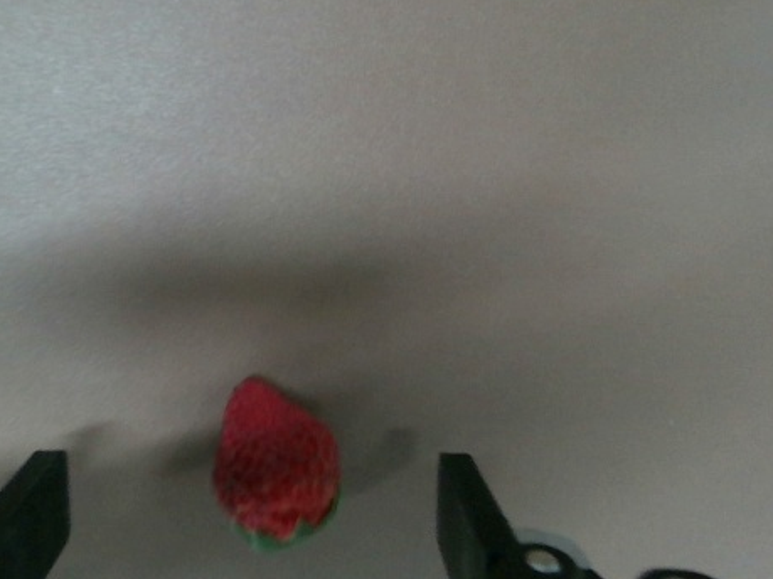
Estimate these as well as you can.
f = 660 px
Prompt: Report the horizontal and vertical correction that brings the gripper in line with the strawberry. Reply in plain English.
Response: Move 0.6 cm right and 0.8 cm up.

Prompt: Depth of the strawberry from the viewer? Reply in plain English.
Response: I'd estimate 15.0 cm.

